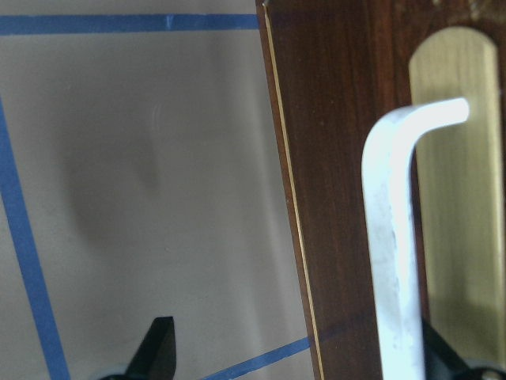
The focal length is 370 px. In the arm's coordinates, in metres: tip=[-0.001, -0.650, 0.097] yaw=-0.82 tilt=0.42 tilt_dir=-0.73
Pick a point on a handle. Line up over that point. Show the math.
Handle: pixel (392, 237)
Where the gripper would land: (215, 266)
Error right in the image ≈ 0.011 m
Error up in the image ≈ 0.046 m
Image right, in the arm's axes = (cos(yaw), sin(yaw)) = (cos(-0.82), sin(-0.82)) = (0.682, -0.731)
Image up, in the arm's axes = (-sin(yaw), cos(yaw)) = (0.731, 0.682)
Move = error right × image right + error up × image up = 0.011 × (0.682, -0.731) + 0.046 × (0.731, 0.682) = (0.041, 0.023) m
Goal = tip + move = (-0.001, -0.650) + (0.041, 0.023) = (0.040, -0.627) m
Distance to move = √(0.041² + 0.023²) = 0.047 m
Already lined up (within 0.02 m)? 0.047 ≥ 0.02, so no
